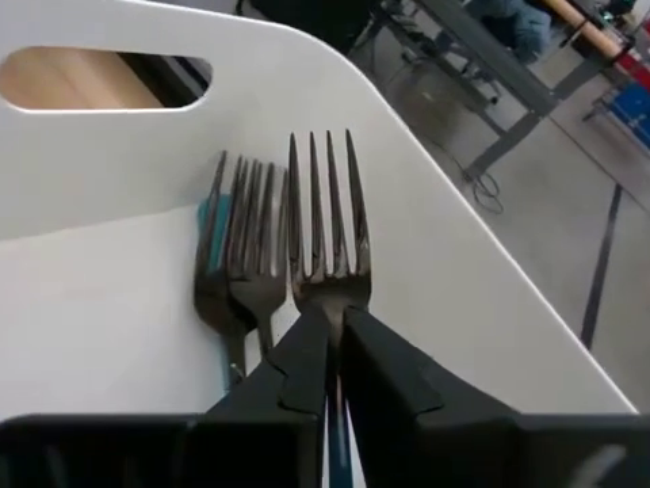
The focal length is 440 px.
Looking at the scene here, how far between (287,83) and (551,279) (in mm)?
2365

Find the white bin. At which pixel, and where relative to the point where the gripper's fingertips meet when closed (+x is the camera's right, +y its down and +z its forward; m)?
(72, 312), offset (-0.081, 0.002, 0.019)

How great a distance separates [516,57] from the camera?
2248mm

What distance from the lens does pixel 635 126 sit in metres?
4.27

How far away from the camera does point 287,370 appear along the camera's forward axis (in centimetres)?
7.0

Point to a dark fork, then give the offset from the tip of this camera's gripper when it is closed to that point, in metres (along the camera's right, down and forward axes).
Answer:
(332, 288), offset (-0.002, -0.008, 0.006)

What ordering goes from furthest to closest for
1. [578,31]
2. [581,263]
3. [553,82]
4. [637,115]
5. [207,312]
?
[637,115] → [581,263] → [553,82] → [578,31] → [207,312]

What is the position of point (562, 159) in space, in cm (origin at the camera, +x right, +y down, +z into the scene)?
(181.2, -64.7, 345.6)

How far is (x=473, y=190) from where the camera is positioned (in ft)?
7.61

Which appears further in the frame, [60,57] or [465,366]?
[60,57]

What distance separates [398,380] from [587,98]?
5.16 m

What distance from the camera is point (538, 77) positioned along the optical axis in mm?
2212

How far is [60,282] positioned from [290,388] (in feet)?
0.34

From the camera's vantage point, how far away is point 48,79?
179mm

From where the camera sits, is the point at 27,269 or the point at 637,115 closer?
the point at 27,269

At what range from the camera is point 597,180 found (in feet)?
11.86

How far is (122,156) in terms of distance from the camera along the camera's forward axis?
13.4 centimetres

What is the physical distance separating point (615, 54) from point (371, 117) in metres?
2.19

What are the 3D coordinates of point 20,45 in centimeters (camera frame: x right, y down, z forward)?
(-6.6, -4.3, 9.0)
